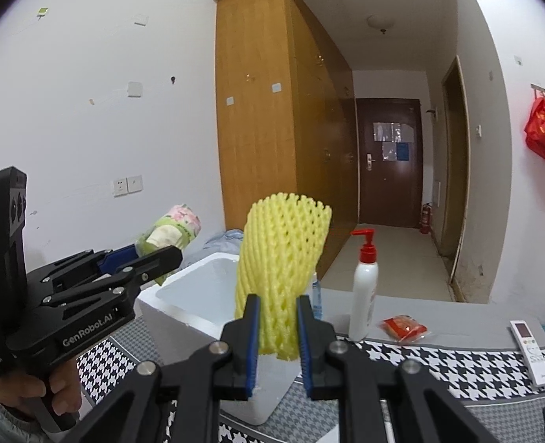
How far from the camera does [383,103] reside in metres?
3.131

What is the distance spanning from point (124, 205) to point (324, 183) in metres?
1.543

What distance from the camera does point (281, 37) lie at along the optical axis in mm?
1232

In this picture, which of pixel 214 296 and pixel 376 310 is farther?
pixel 376 310

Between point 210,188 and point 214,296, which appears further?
point 210,188

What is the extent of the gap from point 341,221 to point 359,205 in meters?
1.244

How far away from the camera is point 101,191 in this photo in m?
0.942

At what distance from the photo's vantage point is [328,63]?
204.4 cm

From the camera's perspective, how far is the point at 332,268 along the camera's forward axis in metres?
2.314

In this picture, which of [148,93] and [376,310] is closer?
[376,310]

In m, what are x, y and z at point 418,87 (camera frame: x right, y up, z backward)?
(2.205, 2.106, -2.784)

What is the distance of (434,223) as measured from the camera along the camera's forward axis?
2.814 metres

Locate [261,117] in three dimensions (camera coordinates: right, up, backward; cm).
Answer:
(-7.4, 67.1, -145.3)

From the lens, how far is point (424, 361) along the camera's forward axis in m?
0.288

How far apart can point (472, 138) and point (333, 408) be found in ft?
6.640

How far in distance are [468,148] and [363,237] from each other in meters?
1.929

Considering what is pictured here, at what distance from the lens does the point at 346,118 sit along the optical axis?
2748 millimetres

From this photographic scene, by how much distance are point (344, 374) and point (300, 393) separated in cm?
29.0

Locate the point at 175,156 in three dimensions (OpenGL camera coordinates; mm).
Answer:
(-580, 399, -1339)

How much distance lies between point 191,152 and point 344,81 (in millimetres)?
2359

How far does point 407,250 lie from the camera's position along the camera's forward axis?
2573 mm

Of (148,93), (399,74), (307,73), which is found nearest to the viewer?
(148,93)

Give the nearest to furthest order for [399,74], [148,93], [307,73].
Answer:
[148,93] < [307,73] < [399,74]
